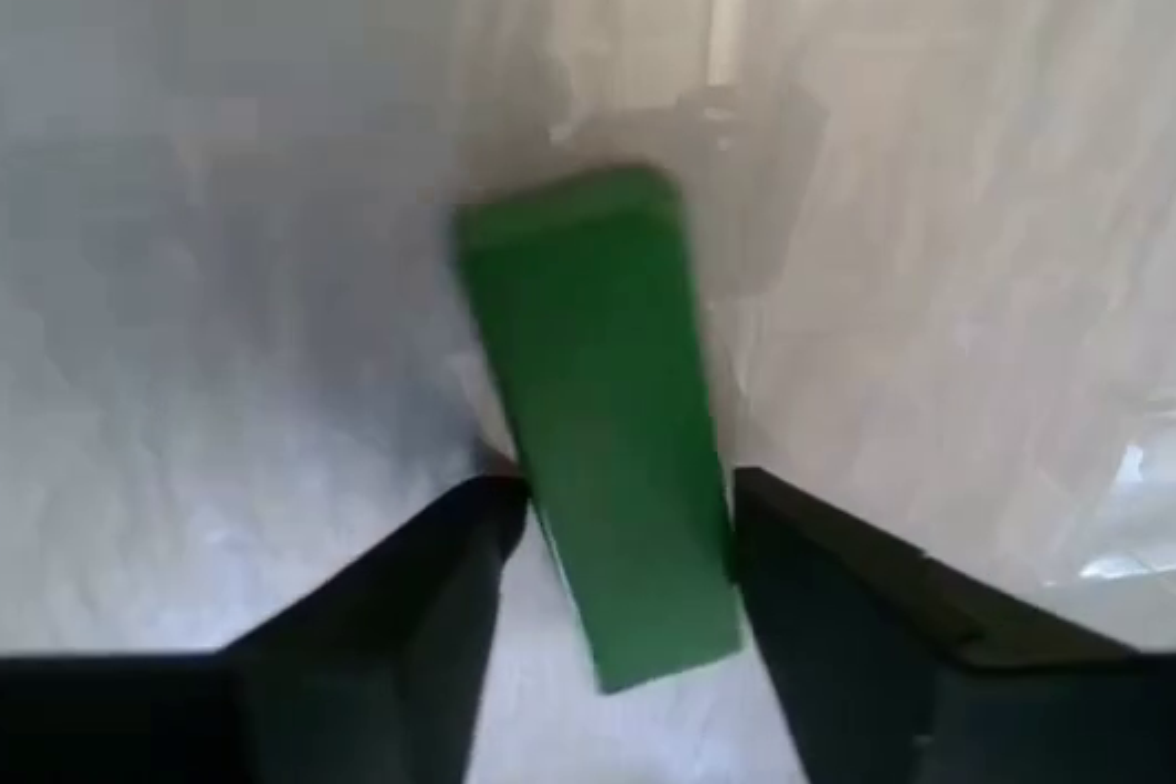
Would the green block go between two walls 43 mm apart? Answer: yes
